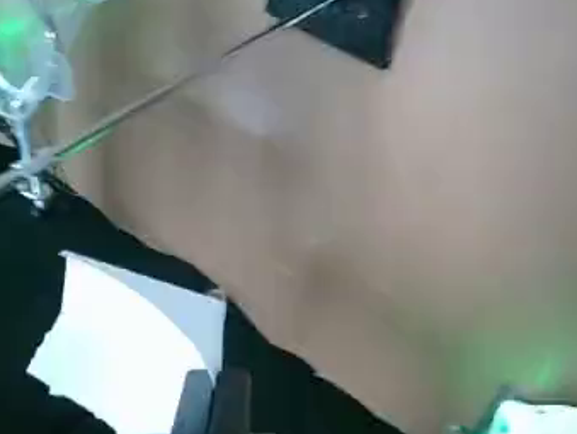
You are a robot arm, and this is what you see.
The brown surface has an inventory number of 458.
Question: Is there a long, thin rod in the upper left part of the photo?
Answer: Yes, a long, thin rod runs diagonally across the upper left.

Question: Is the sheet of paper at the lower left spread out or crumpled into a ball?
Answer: The sheet of paper is spread out.

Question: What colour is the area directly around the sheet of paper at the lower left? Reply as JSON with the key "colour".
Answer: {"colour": "black"}

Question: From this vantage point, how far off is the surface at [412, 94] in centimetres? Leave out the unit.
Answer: 58.2

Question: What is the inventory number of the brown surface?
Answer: The brown surface's inventory number is 458.

